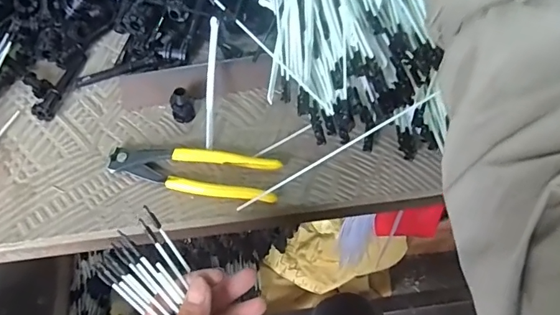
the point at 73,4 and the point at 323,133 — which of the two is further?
the point at 73,4

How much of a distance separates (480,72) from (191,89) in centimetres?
32.3

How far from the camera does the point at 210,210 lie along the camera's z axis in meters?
0.434

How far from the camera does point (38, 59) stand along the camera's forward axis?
0.526 meters

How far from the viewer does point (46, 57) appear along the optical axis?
0.519 m

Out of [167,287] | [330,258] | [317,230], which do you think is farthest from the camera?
[330,258]

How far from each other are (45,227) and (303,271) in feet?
2.402

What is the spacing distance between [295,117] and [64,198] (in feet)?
0.794

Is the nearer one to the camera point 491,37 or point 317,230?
point 491,37

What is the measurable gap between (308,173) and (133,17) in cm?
26.4

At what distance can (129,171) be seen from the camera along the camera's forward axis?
1.469 feet

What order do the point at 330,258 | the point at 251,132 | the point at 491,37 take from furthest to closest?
the point at 330,258
the point at 251,132
the point at 491,37

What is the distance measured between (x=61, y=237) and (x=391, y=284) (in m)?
0.965

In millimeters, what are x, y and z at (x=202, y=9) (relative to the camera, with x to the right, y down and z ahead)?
(-90, -171, 535)

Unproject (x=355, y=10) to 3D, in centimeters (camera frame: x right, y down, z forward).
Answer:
(7.4, -14.3, 45.1)

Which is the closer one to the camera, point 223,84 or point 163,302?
point 163,302

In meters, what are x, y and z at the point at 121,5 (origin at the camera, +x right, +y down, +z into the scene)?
(-0.189, -0.181, 0.549)

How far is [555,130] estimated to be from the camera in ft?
0.769

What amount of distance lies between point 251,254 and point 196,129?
590 millimetres

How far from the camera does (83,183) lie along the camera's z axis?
445 millimetres

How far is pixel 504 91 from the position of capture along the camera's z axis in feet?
0.841

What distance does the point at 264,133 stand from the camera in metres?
0.487

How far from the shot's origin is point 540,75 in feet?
0.809
